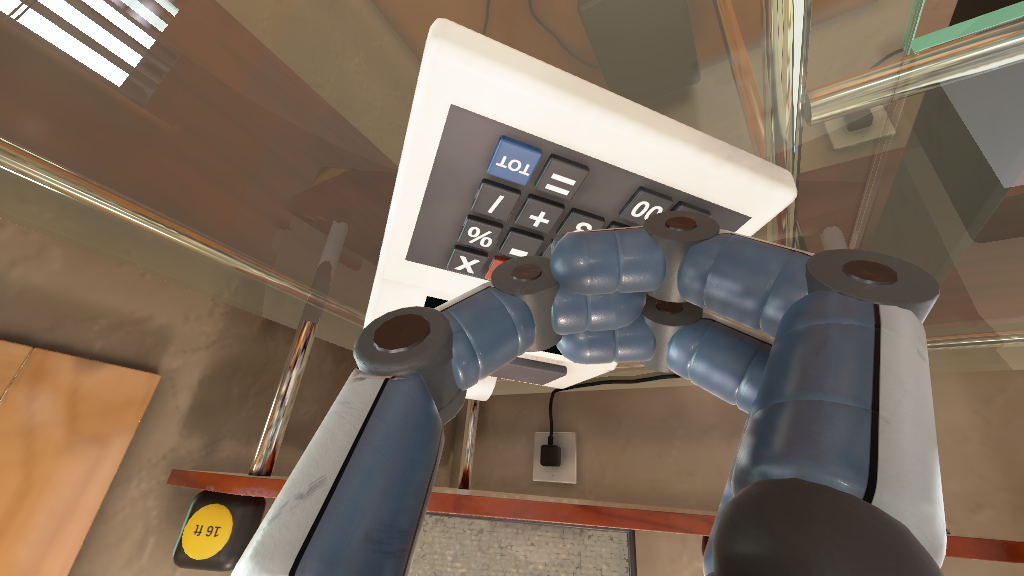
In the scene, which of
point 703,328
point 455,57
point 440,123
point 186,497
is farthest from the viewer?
point 186,497

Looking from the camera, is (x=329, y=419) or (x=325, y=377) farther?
(x=325, y=377)

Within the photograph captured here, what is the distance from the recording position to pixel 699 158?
0.625 ft

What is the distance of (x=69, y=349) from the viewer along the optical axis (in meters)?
0.388

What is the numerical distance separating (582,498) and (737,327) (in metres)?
0.682

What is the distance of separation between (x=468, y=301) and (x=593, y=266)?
2.9cm

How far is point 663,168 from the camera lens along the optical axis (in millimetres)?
194

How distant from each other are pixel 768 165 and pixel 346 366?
2.077ft

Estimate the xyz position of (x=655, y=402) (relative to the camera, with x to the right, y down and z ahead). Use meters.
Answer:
(0.246, 0.196, 0.682)

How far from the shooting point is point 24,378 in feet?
1.146

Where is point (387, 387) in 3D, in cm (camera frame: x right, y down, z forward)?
(-2.2, 1.7, 7.0)

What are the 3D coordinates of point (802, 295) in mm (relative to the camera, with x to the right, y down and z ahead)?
(51, 1, 70)

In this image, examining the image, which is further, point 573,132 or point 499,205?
point 499,205

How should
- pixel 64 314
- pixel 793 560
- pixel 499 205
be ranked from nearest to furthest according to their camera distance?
pixel 793 560 → pixel 499 205 → pixel 64 314

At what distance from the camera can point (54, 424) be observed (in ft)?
1.180

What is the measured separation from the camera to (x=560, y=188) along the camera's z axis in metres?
0.197

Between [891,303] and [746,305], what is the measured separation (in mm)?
21

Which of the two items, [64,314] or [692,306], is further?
[64,314]

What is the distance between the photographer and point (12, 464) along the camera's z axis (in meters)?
0.336

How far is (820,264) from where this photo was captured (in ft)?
0.231

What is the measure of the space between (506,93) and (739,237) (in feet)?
0.391

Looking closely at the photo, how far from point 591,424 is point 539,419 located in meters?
0.106

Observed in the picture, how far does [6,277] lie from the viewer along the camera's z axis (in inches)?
14.26
